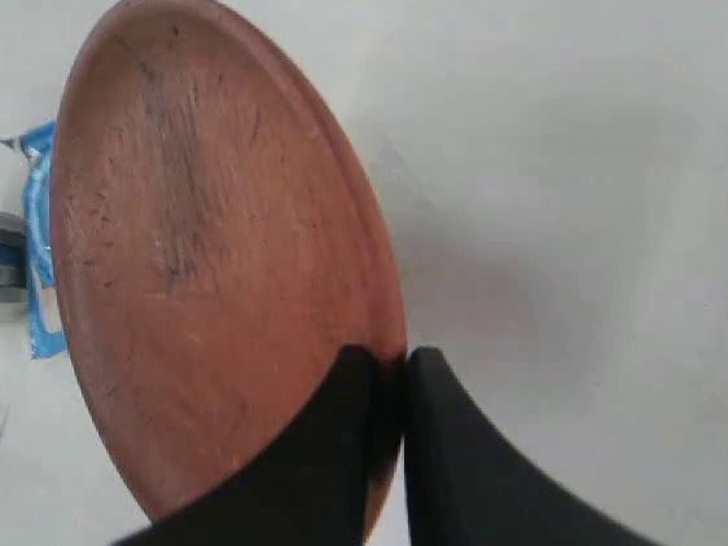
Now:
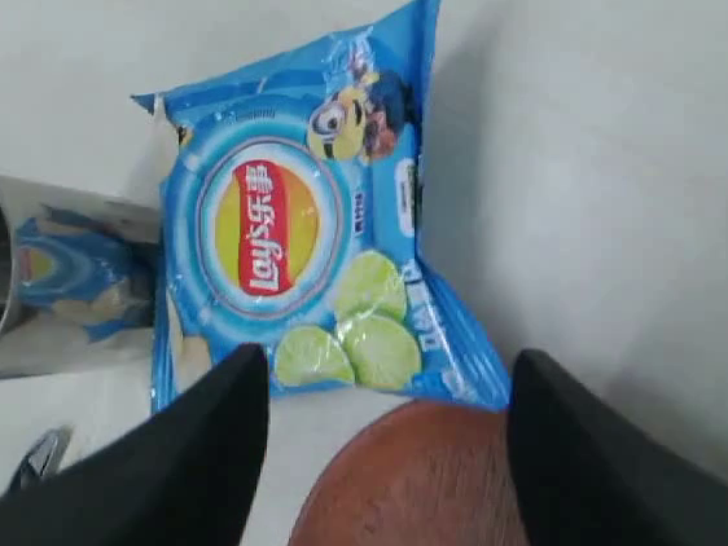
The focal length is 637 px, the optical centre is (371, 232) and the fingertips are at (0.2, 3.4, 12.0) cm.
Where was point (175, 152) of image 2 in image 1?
[28, 170]
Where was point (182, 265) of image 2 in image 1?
[36, 242]
